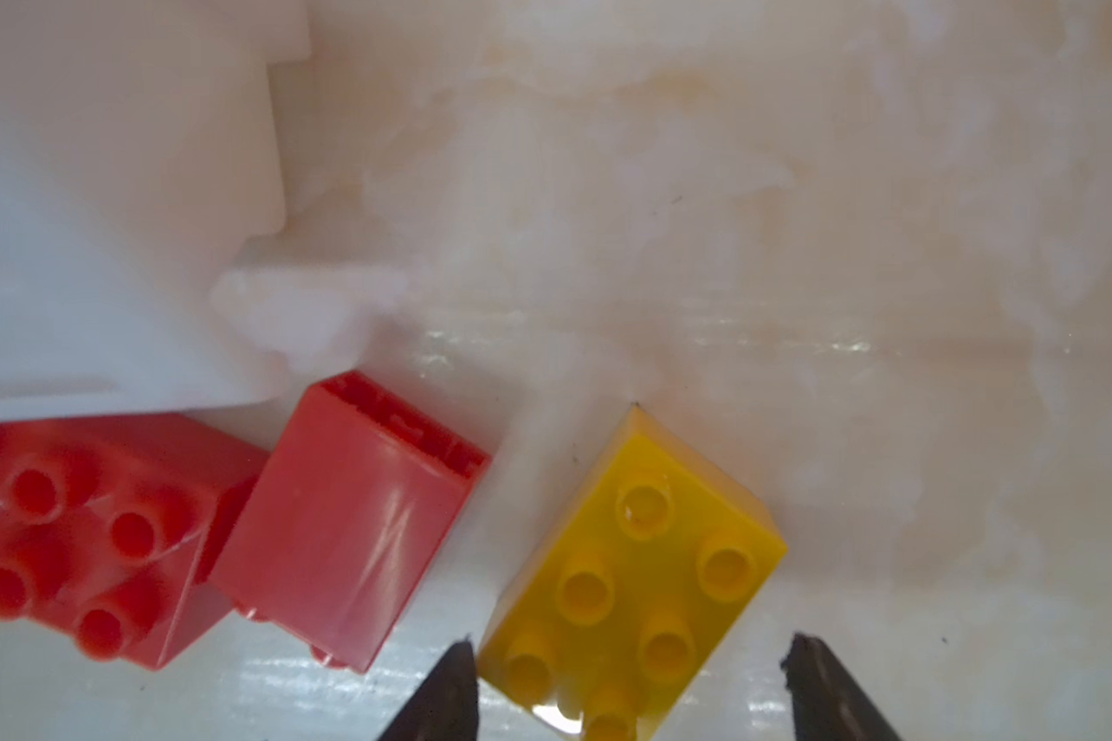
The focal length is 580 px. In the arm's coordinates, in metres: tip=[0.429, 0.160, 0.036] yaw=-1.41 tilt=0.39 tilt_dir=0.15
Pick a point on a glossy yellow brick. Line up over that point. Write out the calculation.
Glossy yellow brick: at (636, 583)
Where the gripper would land: (630, 681)
Gap right in the image ~ 0.000 m
Gap up in the image ~ 0.015 m
Image right, in the arm's axes = (cos(yaw), sin(yaw)) = (cos(-1.41), sin(-1.41)) = (0.160, -0.987)
Image up, in the arm's axes = (-sin(yaw), cos(yaw)) = (0.987, 0.160)
Move = gap right * image right + gap up * image up = 0.000 * (0.160, -0.987) + 0.015 * (0.987, 0.160) = (0.015, 0.002) m
Target = tip + move = (0.429, 0.160) + (0.015, 0.002) = (0.444, 0.162) m
Length of the move = sqrt(0.015**2 + 0.002**2) = 0.015 m
Lined up before the move (within 0.02 m)? 0.015 < 0.02, so yes
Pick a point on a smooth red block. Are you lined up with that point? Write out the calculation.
Smooth red block: at (343, 529)
Where the gripper would land: (630, 681)
Gap right in the image ~ -0.049 m
Gap up in the image ~ 0.022 m
Image right, in the arm's axes = (cos(yaw), sin(yaw)) = (cos(-1.41), sin(-1.41)) = (0.160, -0.987)
Image up, in the arm's axes = (-sin(yaw), cos(yaw)) = (0.987, 0.160)
Move = gap right * image right + gap up * image up = -0.049 * (0.160, -0.987) + 0.022 * (0.987, 0.160) = (0.014, 0.052) m
Target = tip + move = (0.429, 0.160) + (0.014, 0.052) = (0.443, 0.212) m
Length of the move = sqrt(0.014**2 + 0.052**2) = 0.054 m
Lined up (within 0.02 m)? 0.054 >= 0.02, so no
